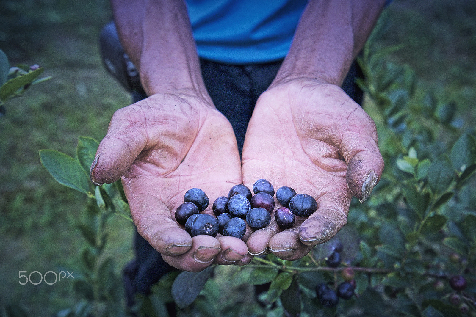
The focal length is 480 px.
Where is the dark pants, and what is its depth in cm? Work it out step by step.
Position in the image: (225, 98)
Edges: (128, 302), (231, 66)
Apparent size = √((231 - 128)² + (302 - 66)²) = 257 px
Real size ≈ 23.9 cm
Distance = focal length · real size / apparent size = 480 · 23.9 / 257 = 44.6 cm
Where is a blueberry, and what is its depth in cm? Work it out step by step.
Position in the image: (303, 205)
Edges: (289, 203), (317, 206)
Apparent size = √((317 - 289)² + (206 - 203)²) = 28 px
Real size ≈ 1.9 cm
Distance = focal length · real size / apparent size = 480 · 1.9 / 28 = 32.6 cm
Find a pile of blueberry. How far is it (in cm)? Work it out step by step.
Position in the image: (242, 209)
Edges: (175, 217), (316, 202)
Apparent size = √((316 - 175)² + (217 - 202)²) = 142 px
Real size ≈ 9.8 cm
Distance = focal length · real size / apparent size = 480 · 9.8 / 142 = 33.1 cm
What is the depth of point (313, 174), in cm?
35.2
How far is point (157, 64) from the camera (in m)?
0.409
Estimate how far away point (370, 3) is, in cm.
44.2
